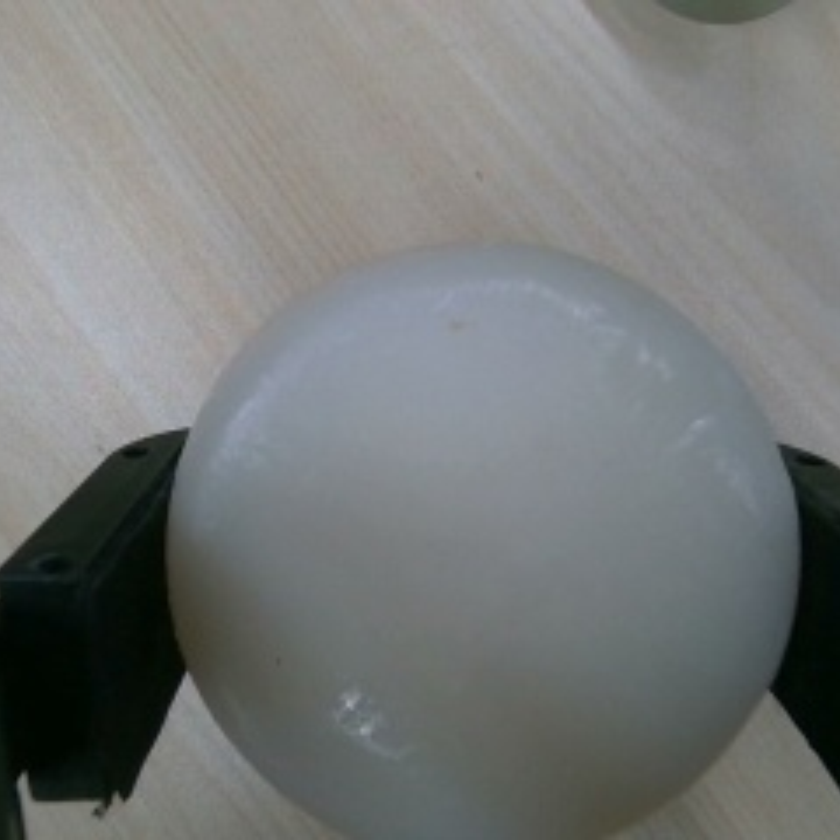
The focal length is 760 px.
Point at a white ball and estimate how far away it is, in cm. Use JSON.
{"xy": [484, 516], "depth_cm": 7.2}
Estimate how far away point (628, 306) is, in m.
0.075
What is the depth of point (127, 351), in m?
0.154
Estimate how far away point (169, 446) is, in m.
0.092
